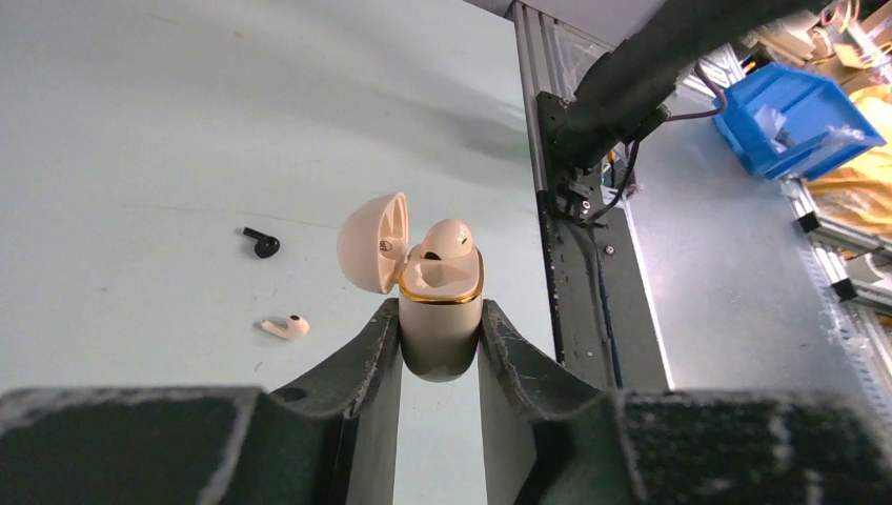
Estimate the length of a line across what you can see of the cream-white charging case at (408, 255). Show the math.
True size ≈ 5.0 cm
Edge pixels: (370, 199), (475, 352)
Size in the image = sqrt((475 - 370)^2 + (352 - 199)^2) = 186 px
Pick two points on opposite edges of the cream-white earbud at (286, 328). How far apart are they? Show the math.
True size ≈ 2.9 cm
Edge pixels: (267, 332), (307, 324)
Size in the image = sqrt((307 - 267)^2 + (332 - 324)^2) = 41 px
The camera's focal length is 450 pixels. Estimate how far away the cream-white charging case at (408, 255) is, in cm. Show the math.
Distance = focal length * true size / size in the image = 450 * 5.0 / 186 = 12.1 cm
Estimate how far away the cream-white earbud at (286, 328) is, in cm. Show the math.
Distance = focal length * true size / size in the image = 450 * 2.9 / 41 = 31.8 cm
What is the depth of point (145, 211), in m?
0.320
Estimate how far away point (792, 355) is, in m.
0.542
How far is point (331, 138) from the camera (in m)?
0.424
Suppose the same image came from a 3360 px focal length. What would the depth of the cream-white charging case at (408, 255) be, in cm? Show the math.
Distance = focal length * true size / size in the image = 3360 * 5.0 / 186 = 90.3 cm
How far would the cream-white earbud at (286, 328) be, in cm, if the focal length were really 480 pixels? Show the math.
Distance = focal length * true size / size in the image = 480 * 2.9 / 41 = 34.0 cm
